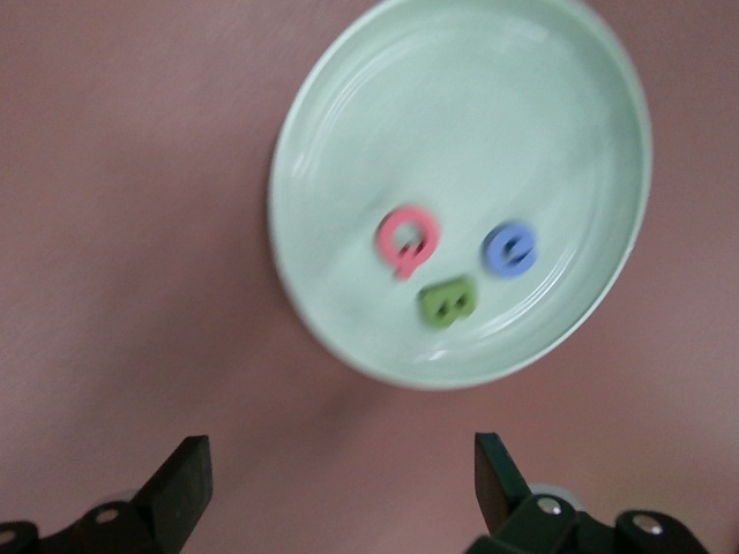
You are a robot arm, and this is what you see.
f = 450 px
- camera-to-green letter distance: 0.249 m
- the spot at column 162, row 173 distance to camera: 0.203 m
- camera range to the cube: not in this picture
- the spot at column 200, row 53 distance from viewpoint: 0.192 m
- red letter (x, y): column 405, row 241
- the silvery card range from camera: no silvery card visible
